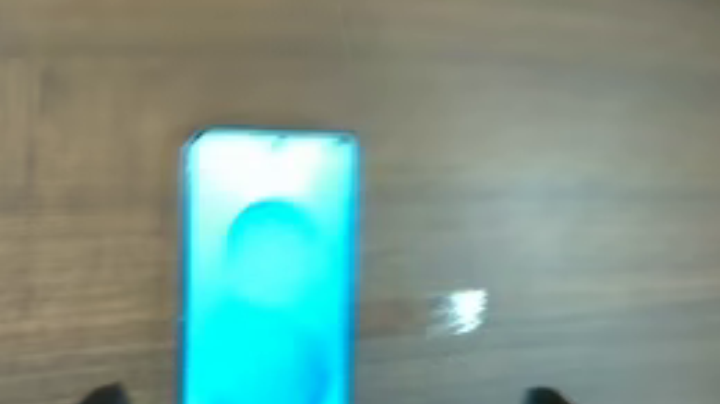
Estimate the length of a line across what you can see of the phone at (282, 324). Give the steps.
True span: about 6.8 cm
Edges: (183, 323), (352, 325)
Span in pixels = sqrt((352 - 183)^2 + (325 - 323)^2) = 169 px
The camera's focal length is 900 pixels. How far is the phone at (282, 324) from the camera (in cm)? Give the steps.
Distance from the camera = focal length * true span / span in pixels = 900 * 6.8 / 169 = 36.2 cm
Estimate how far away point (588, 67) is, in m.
0.42
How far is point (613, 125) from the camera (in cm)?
43.2
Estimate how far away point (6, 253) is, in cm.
30.7
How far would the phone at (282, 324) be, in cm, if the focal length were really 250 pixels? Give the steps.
Distance from the camera = focal length * true span / span in pixels = 250 * 6.8 / 169 = 10.1 cm
